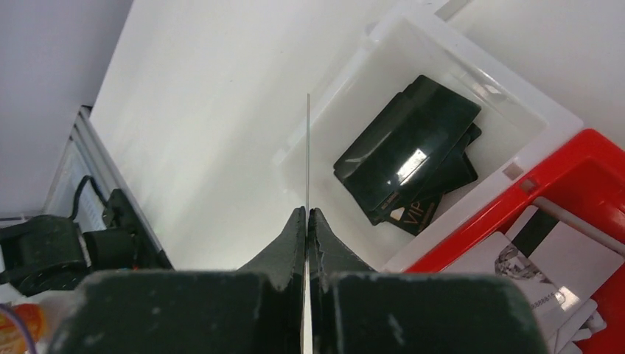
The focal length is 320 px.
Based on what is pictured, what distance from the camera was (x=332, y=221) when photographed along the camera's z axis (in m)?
0.298

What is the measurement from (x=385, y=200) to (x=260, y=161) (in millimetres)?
153

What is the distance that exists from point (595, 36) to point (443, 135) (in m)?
0.105

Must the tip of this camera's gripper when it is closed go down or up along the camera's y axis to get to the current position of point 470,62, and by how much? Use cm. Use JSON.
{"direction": "up", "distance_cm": 7.9}

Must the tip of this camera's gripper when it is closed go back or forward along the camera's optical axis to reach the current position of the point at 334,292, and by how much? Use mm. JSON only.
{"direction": "back", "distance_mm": 115}

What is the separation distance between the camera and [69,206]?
2.049ft

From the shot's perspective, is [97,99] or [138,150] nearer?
[138,150]

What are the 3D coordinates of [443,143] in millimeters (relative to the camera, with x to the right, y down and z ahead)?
(98, -26, 235)

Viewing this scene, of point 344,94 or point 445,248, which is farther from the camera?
point 344,94

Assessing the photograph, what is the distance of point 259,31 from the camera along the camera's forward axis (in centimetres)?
35.6

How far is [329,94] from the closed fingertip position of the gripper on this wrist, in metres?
0.099

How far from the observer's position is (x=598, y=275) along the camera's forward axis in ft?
0.608

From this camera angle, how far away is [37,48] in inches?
19.87

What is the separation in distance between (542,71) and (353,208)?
0.171 m

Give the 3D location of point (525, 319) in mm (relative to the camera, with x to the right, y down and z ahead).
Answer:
(21, 14, 31)

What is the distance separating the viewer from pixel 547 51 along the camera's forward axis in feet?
0.695

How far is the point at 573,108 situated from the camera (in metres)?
0.204

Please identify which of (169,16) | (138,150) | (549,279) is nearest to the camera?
(549,279)

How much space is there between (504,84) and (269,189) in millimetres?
239

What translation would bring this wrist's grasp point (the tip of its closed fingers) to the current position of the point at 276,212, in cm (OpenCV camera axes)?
(-3.4, 1.9, 18.8)

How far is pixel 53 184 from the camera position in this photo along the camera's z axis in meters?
0.674

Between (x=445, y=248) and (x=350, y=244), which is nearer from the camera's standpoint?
(x=445, y=248)

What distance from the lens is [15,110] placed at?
54.3 centimetres

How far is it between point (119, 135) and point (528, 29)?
56.0 cm

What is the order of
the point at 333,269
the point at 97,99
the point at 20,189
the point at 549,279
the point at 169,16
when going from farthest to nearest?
the point at 20,189
the point at 97,99
the point at 169,16
the point at 549,279
the point at 333,269

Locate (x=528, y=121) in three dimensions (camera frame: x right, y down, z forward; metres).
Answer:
(0.112, -0.029, 0.162)

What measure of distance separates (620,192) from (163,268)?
18.50 inches
